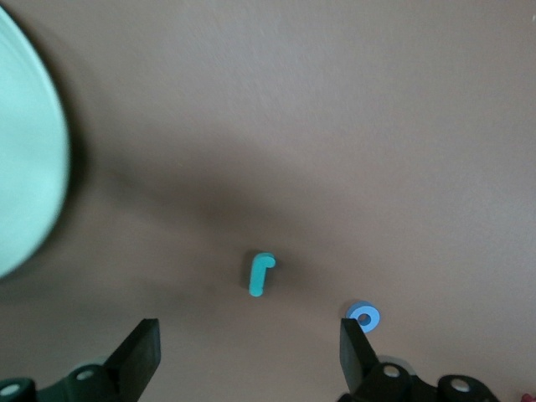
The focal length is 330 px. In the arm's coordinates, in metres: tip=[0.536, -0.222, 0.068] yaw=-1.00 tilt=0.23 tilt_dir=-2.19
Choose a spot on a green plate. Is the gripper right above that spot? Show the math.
Green plate: at (34, 136)
Spot straight below the gripper: (247, 259)
Offset right in the picture ≈ -0.123 m
Offset up in the picture ≈ 0.093 m
Picture right, in the arm's axes = (cos(yaw), sin(yaw)) = (cos(-1.00), sin(-1.00)) = (0.540, -0.841)
Picture up, in the arm's axes = (-sin(yaw), cos(yaw)) = (0.841, 0.540)
Move = offset right × picture right + offset up × picture up = -0.123 × (0.540, -0.841) + 0.093 × (0.841, 0.540) = (0.012, 0.154) m
Target = tip + move = (0.536, -0.222) + (0.012, 0.154) = (0.548, -0.068) m
Distance to move = √(0.012² + 0.154²) = 0.154 m
Lined up (within 0.02 m)? 0.154 ≥ 0.02, so no
